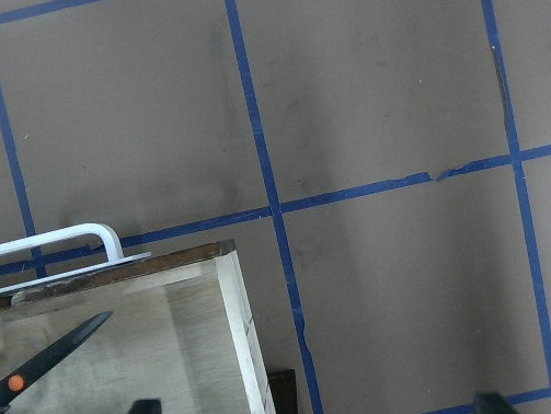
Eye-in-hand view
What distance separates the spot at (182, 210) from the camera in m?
The distance between the lens and the spot at (182, 210) is 0.500 m.

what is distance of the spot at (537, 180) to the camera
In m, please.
From the look of it, the spot at (537, 180) is 0.486 m from the camera.

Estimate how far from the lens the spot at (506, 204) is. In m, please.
From the lens, the spot at (506, 204) is about 0.489 m away.

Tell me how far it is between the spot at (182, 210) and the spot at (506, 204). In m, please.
The Euclidean distance from the spot at (182, 210) to the spot at (506, 204) measures 0.316 m.

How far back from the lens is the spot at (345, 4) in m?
The camera is separated from the spot at (345, 4) by 0.482 m.

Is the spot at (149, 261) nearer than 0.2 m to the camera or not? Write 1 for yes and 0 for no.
0

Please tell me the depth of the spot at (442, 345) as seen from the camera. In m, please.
From the lens, the spot at (442, 345) is about 0.499 m away.

